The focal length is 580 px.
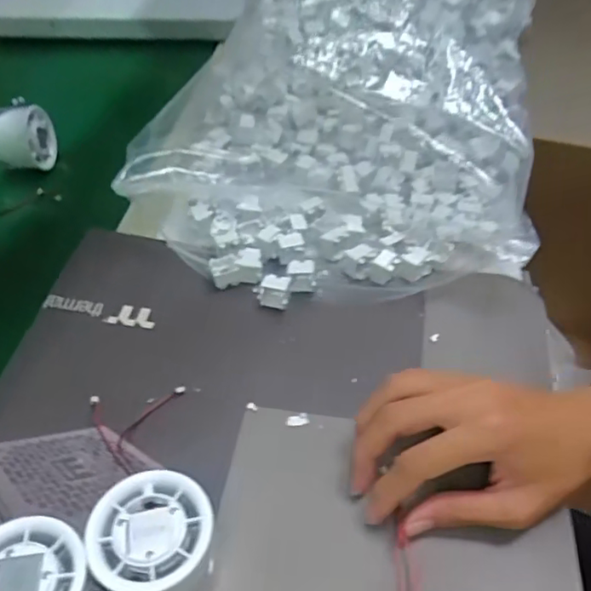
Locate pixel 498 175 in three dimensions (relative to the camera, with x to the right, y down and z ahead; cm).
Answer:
(17.7, -10.4, 50.9)

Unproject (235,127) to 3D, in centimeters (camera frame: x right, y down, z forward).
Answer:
(-5.5, -15.6, 55.0)

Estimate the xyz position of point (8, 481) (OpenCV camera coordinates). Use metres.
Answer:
(-0.170, 0.110, 0.345)

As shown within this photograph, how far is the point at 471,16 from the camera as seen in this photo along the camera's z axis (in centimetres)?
57.5

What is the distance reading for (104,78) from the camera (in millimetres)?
858

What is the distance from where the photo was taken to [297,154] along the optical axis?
0.537m

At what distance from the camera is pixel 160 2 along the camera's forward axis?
0.876 meters

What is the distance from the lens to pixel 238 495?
1.124ft

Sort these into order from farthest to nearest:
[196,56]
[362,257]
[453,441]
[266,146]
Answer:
[196,56] → [266,146] → [362,257] → [453,441]

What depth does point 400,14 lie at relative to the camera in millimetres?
551

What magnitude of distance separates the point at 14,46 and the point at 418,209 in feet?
2.083

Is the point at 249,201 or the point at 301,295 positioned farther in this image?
the point at 249,201

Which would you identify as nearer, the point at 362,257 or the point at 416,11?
the point at 362,257

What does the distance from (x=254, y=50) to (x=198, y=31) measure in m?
0.194

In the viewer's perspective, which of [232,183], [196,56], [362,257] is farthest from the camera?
[196,56]

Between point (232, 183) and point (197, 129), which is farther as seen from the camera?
point (197, 129)

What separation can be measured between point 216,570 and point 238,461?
2.61 inches

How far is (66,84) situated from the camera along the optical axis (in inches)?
35.17

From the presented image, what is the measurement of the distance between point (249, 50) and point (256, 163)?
114 millimetres

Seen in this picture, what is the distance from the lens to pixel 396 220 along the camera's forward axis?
47.0 centimetres

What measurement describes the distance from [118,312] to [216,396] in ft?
0.342

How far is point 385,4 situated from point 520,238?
0.287 m

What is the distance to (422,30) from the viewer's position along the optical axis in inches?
21.56
